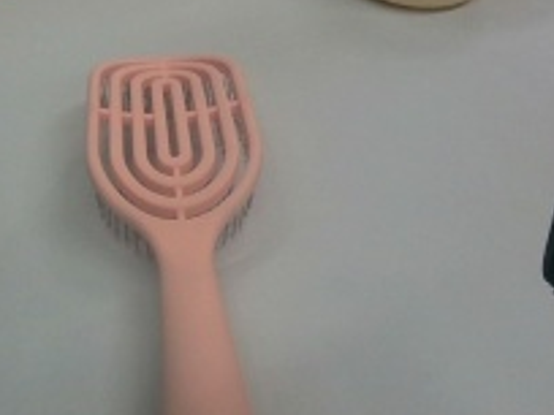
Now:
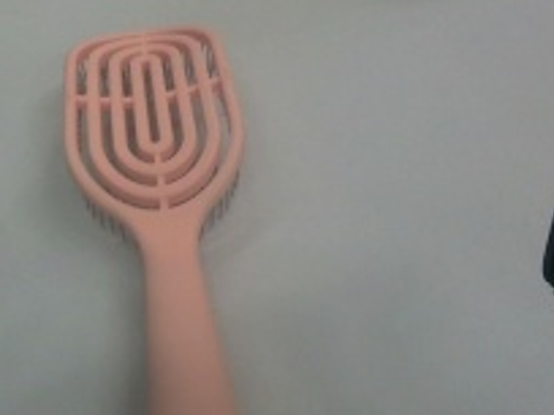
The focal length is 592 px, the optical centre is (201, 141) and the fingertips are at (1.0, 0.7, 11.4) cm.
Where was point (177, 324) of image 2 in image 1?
[192, 328]
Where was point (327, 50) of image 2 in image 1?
[337, 89]
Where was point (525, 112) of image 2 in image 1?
[525, 153]
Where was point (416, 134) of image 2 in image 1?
[422, 168]
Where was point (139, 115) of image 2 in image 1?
[160, 131]
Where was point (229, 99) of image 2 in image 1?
[247, 121]
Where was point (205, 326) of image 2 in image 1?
[219, 332]
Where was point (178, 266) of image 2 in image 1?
[194, 273]
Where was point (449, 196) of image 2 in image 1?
[453, 223]
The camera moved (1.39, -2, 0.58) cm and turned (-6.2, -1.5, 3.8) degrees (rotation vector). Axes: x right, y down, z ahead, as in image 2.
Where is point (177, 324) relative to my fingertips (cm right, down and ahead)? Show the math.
In image 1: (192, 328)
Lens distortion: small
With the camera's turn undone = (192, 328) rotated by (6.2, 1.5, -3.8) degrees = (218, 259)
Parallax in y = 259 - 324 = -65 px
Pixels from centre = 259 - 141 = 118 px
Depth = (focal length * move down - pixels from centre * move ahead) / parallax = (592 * (-2) - 118 * 0.58) / (-65) = (-1184 - 68.44) / (-65) = -1252.44 / (-65) = 19.3 cm
Right of the camera = (x - centre x) * depth / focal length = (177 - 201) * 19.3 / 592 = -0.8 cm
Down from the camera = (y - centre y) * depth / focal length = (324 - 141) * 19.3 / 592 = 6.0 cm
From the fingertips = (right, down, depth) - fingertips = (-0.8, 6.0, 19.3) - (1.0, 0.7, 11.4) = (-1.8, 5.3, 7.9) cm
Between the fingers? no
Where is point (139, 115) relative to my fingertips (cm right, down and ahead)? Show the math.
In image 1: (160, 131)
Lens distortion: small
With the camera's turn undone = (160, 131) rotated by (6.2, 1.5, -3.8) degrees = (173, 69)
Parallax in y = 69 - 115 = -46 px
Pixels from centre = 69 - 141 = -72 px
Depth = (focal length * move down - pixels from centre * move ahead) / parallax = (592 * (-2) - (-72) * 0.58) / (-46) = (-1184 - (-41.76)) / (-46) = -1142.24 / (-46) = 24.8 cm
Right of the camera = (x - centre x) * depth / focal length = (139 - 201) * 24.8 / 592 = -2.6 cm
Down from the camera = (y - centre y) * depth / focal length = (115 - 141) * 24.8 / 592 = -1.1 cm
From the fingertips = (right, down, depth) - fingertips = (-2.6, -1.1, 24.8) - (1.0, 0.7, 11.4) = (-3.6, -1.8, 13.4) cm
Between the fingers? no
